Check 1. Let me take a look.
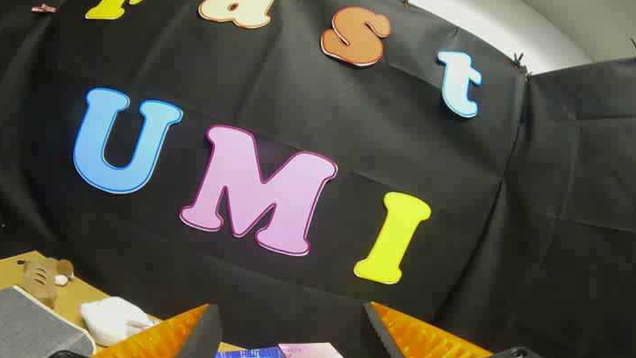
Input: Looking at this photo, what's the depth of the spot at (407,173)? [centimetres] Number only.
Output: 85.2
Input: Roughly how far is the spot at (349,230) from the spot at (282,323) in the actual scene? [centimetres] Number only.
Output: 37.8
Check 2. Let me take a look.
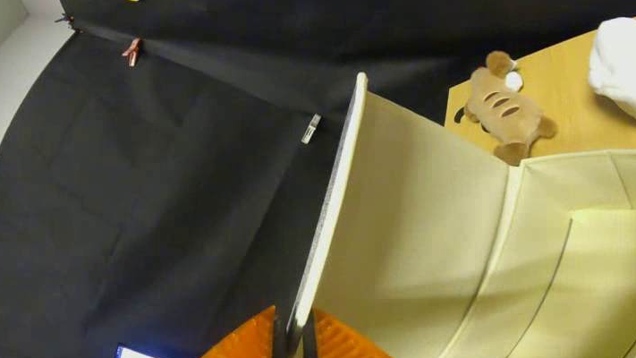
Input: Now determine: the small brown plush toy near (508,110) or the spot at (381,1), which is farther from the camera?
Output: spot at (381,1)
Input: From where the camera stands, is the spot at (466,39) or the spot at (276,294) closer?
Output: spot at (466,39)
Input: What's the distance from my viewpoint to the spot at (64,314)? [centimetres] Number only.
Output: 59.3
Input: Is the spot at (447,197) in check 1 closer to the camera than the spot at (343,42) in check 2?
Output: no
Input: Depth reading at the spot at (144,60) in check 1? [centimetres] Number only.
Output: 70.9
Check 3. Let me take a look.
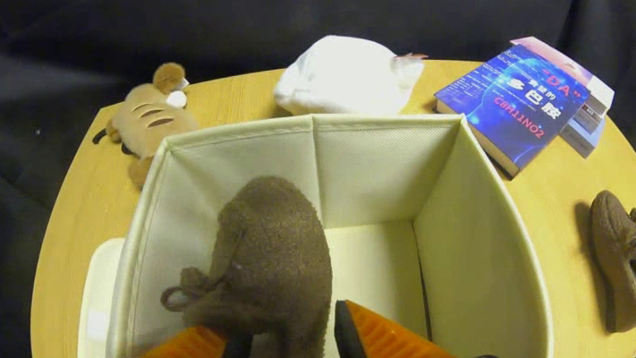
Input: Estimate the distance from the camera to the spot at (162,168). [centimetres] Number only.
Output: 16.4
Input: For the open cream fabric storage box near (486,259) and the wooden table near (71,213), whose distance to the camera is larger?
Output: wooden table
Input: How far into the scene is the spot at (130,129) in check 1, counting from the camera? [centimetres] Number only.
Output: 70.0
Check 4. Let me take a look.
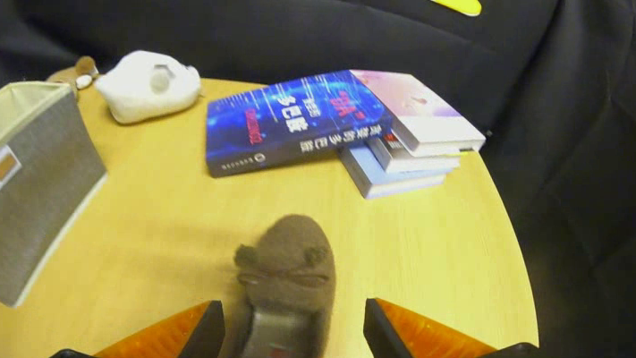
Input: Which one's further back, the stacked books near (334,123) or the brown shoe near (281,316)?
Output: stacked books
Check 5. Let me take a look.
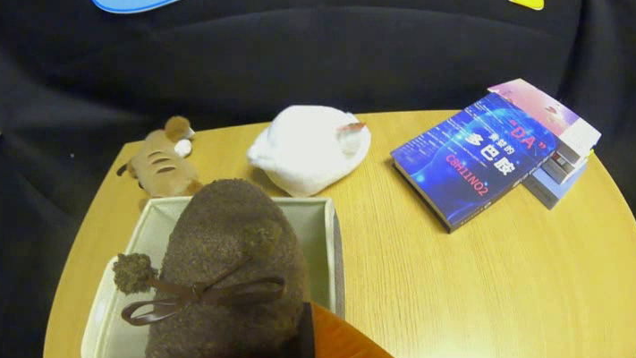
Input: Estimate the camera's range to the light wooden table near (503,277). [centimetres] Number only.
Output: 33.4
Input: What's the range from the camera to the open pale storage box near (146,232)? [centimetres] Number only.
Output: 26.2
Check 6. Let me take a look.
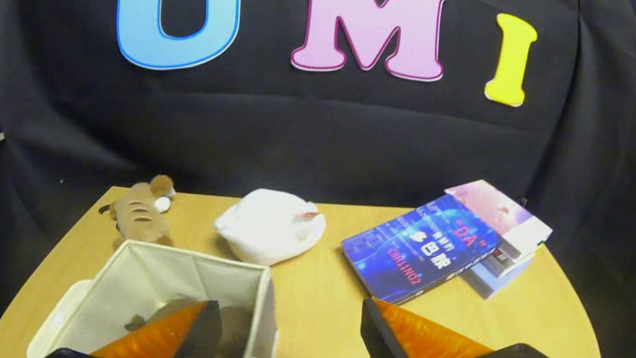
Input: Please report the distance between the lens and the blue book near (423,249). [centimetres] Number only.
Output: 48.6
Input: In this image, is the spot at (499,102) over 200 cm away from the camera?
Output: no
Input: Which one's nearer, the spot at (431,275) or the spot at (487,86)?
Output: spot at (431,275)
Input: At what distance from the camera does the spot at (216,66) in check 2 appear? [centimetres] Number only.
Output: 87.4
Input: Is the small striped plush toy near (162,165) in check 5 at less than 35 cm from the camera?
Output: no
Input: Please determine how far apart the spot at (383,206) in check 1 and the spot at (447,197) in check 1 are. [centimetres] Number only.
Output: 23.3
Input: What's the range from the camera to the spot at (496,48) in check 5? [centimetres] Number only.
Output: 57.6
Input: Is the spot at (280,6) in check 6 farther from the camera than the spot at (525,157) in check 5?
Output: yes
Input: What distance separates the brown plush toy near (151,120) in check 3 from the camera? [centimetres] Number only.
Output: 35.2
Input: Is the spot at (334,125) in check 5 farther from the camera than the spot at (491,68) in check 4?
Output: no
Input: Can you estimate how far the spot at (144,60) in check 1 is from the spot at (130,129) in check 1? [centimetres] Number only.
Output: 25.4
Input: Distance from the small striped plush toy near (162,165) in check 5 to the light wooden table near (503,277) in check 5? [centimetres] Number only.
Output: 59.2
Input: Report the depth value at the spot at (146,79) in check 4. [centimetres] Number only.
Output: 39.8
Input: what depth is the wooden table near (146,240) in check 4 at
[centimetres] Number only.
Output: 30.0
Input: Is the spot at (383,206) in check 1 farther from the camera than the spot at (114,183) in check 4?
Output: yes
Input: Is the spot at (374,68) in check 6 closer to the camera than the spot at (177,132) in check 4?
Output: no
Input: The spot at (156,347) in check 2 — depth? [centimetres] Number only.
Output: 69.1
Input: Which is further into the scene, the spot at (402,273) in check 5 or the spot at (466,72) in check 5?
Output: spot at (466,72) in check 5
